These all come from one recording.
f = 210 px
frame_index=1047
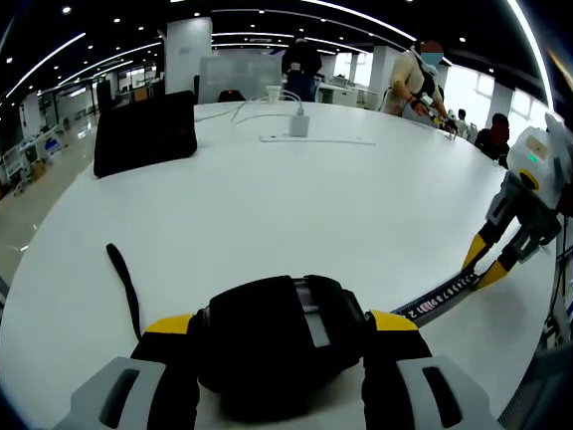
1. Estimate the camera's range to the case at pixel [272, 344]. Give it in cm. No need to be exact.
around 6 centimetres
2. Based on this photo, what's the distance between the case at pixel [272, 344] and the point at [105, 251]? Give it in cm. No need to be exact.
around 24 centimetres
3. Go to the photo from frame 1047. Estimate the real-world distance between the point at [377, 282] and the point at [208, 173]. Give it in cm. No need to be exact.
around 29 centimetres
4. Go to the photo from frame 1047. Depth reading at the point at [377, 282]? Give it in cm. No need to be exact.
around 18 centimetres
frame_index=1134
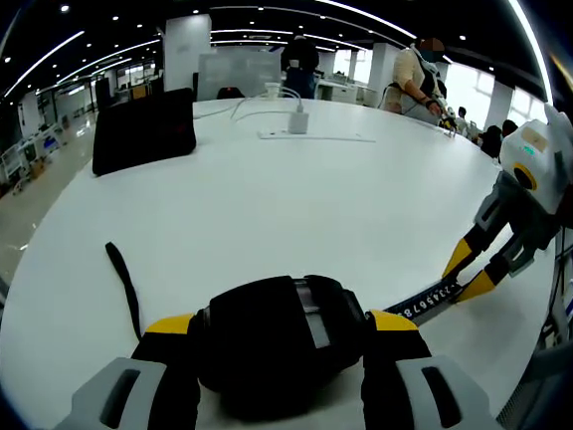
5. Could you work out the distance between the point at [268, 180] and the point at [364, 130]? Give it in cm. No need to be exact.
around 46 centimetres
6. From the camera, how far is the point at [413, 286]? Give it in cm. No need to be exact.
around 18 centimetres
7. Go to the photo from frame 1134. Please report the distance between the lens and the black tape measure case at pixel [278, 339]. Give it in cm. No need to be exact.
around 6 centimetres
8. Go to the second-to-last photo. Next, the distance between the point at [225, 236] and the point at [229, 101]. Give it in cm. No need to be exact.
around 98 centimetres
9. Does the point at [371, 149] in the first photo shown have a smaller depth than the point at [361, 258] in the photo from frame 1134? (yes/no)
no
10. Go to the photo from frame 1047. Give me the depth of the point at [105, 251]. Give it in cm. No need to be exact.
around 18 centimetres
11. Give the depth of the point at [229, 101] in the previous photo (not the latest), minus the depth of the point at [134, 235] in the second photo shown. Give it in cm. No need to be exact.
75 centimetres
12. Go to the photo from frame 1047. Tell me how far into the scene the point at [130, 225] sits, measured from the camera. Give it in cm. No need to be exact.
around 22 centimetres
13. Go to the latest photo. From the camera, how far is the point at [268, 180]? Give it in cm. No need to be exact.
around 30 centimetres
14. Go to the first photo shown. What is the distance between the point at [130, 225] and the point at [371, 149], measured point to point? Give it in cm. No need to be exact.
around 52 centimetres
